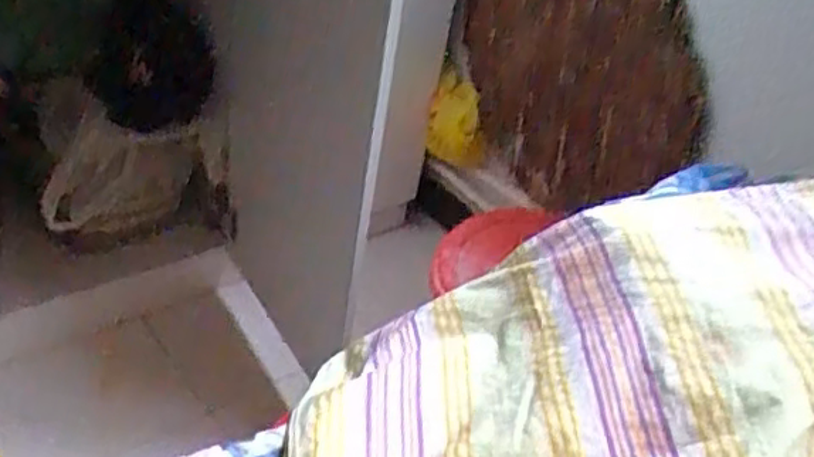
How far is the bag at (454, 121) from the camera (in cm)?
154.8
